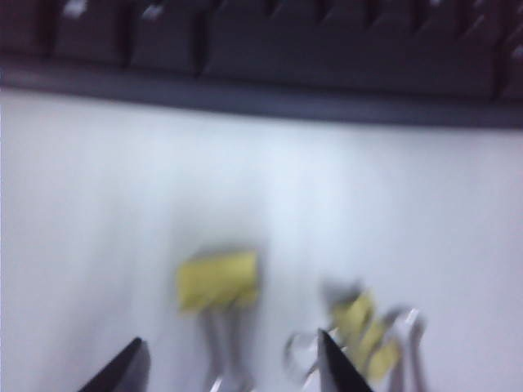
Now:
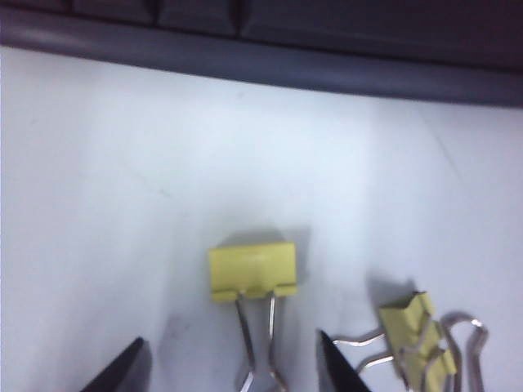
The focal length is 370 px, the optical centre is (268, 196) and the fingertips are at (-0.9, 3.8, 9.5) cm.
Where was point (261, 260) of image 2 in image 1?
[227, 268]
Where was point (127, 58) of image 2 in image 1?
[105, 94]
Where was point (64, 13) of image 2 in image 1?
[45, 56]
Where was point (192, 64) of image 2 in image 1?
[162, 98]
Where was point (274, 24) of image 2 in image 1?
[232, 63]
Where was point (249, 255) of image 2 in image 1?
[217, 264]
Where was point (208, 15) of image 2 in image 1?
[174, 57]
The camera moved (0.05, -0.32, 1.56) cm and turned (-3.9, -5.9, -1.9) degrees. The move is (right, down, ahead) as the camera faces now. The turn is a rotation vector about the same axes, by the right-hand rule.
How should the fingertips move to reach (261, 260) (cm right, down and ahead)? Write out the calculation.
Match in image 1: (227, 268)
Lens distortion: small
Corrected for the turn = (227, 268) rotated by (3.9, 5.9, 1.9) degrees = (264, 241)
Disparity in y = 241 - 260 = -19 px
Pixels from centre = 241 - 196 = 45 px
Depth = (focal length · move down - pixels from centre · move ahead) / disparity = (370 · (-0.32) - 45 · 1.56) / (-19) = (-118.4 - 70.2) / (-19) = -188.6 / (-19) = 9.9 cm
Right of the camera = (x - centre x) · depth / focal length = (261 - 268) · 9.9 / 370 = -0.2 cm
Down from the camera = (y - centre y) · depth / focal length = (260 - 196) · 9.9 / 370 = 1.7 cm
Offset = (right, down, depth) - fingertips = (-0.2, 1.7, 9.9) - (-0.9, 3.8, 9.5) = (0.7, -2.1, 0.4) cm
Would the fingertips close on that exact spot? maybe
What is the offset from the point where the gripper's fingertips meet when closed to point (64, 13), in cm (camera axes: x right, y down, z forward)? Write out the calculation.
Match in image 1: (45, 56)
Lens distortion: small
Corrected for the turn = (45, 56) rotated by (3.9, 5.9, 1.9) degrees = (94, 28)
Disparity in x = 94 - 64 = 30 px
Pixels from centre = 94 - 268 = -174 px
Depth = (focal length · move right - pixels from centre · move ahead) / disparity = (370 · 0.05 - (-174) · 1.56) / 30 = (18.5 - (-271.44)) / 30 = 289.94 / 30 = 9.7 cm
Right of the camera = (x - centre x) · depth / focal length = (64 - 268) · 9.7 / 370 = -5.3 cm
Down from the camera = (y - centre y) · depth / focal length = (13 - 196) · 9.7 / 370 = -4.8 cm
Offset = (right, down, depth) - fingertips = (-5.3, -4.8, 9.7) - (-0.9, 3.8, 9.5) = (-4.4, -8.6, 0.2) cm
Would the fingertips close on that exact spot? no
